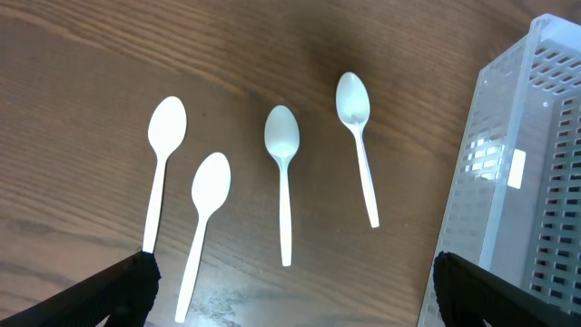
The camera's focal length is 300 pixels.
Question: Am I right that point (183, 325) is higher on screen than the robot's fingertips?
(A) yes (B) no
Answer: (B)

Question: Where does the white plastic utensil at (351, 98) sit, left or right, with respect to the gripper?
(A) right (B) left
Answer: (A)

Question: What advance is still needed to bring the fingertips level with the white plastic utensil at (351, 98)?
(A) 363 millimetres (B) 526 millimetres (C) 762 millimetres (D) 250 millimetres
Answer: (D)

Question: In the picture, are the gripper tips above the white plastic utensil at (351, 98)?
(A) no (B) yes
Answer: (A)

